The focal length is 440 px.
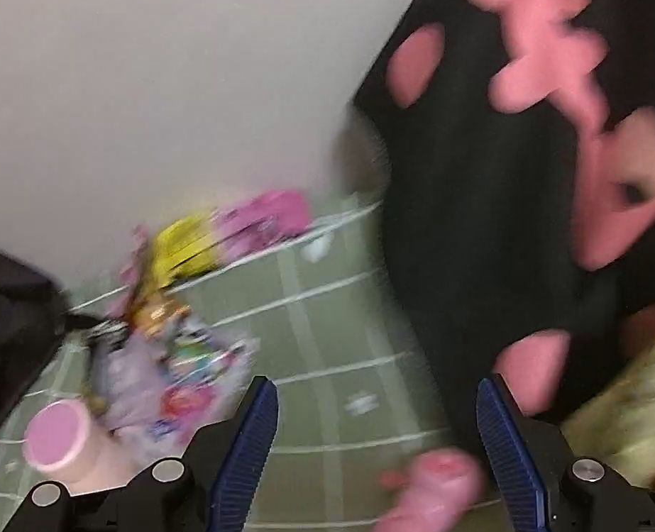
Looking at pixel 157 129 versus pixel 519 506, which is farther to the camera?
pixel 157 129

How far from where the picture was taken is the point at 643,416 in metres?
0.107

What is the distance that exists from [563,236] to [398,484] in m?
0.153

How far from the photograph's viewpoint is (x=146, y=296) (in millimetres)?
309

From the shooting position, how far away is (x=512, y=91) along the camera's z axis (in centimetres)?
19.0

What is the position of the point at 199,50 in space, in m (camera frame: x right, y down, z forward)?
(-0.087, -0.141, 0.258)

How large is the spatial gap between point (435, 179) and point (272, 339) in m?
0.147

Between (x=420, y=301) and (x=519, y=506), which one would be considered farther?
(x=420, y=301)

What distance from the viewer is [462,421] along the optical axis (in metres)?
0.201

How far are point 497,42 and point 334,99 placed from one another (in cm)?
12.2

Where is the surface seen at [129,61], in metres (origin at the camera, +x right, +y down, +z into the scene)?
(-0.141, -0.141, 0.260)

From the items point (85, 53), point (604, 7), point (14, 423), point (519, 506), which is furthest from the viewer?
point (14, 423)

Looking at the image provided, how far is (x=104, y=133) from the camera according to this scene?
29.3cm

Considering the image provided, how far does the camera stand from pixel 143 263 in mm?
318

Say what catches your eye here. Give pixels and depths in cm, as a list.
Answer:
- trash bag (646, 410): 10.7 cm
- pink cup (57, 442): 19.9 cm
- big black cushion (625, 84): 17.3 cm

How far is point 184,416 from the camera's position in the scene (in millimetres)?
253

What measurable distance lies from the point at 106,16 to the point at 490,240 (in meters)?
0.283

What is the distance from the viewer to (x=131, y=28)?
24.5 centimetres
